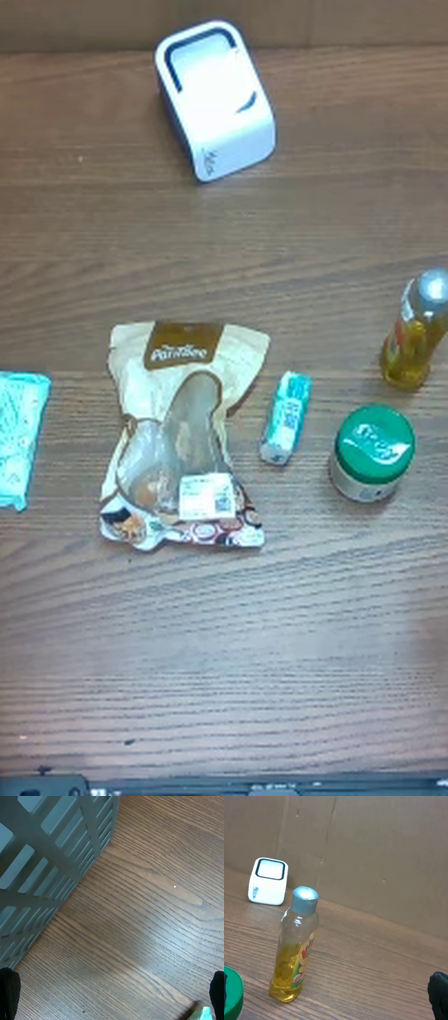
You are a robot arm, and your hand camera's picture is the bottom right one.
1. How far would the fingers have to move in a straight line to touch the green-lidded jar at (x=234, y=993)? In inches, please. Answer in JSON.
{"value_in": 5.4}
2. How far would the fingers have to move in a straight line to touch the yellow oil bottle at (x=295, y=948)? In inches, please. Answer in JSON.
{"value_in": 6.2}
